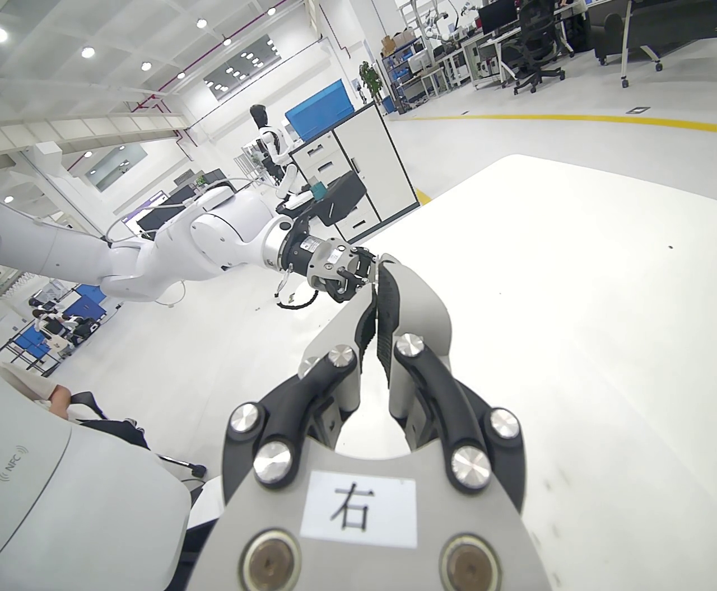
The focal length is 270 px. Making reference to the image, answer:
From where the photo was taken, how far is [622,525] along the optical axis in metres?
0.144

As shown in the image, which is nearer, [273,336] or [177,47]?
[273,336]

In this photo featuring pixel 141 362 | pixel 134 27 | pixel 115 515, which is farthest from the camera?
pixel 134 27

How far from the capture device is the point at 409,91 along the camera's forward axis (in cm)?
567.3

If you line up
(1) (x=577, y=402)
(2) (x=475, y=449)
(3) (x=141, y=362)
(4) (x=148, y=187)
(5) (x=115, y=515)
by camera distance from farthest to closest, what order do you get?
(4) (x=148, y=187) → (3) (x=141, y=362) → (5) (x=115, y=515) → (1) (x=577, y=402) → (2) (x=475, y=449)

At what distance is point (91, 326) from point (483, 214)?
6500mm

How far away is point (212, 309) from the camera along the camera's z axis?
129.63 inches

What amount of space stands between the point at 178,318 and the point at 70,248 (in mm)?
3860

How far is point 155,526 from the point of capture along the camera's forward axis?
29.1 cm

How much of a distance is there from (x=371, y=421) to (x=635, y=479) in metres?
0.221

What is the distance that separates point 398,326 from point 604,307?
0.271 meters

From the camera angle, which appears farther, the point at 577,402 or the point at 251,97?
the point at 251,97

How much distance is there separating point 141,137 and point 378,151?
19.473 feet

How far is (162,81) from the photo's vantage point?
18.011ft

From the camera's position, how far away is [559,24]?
3.400m

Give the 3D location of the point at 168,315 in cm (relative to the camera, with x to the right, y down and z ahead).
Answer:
(-292.9, 55.7, 397.5)

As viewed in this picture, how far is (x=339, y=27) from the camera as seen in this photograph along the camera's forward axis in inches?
217.48

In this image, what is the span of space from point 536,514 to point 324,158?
2.344m

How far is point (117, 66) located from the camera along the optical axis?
4.227m

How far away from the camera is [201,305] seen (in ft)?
11.714

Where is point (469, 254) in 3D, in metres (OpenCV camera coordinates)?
(0.169, -0.039, 0.418)

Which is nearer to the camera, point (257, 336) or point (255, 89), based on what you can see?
point (257, 336)

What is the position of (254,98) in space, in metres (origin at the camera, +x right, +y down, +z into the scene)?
(-2.378, -4.048, 5.849)
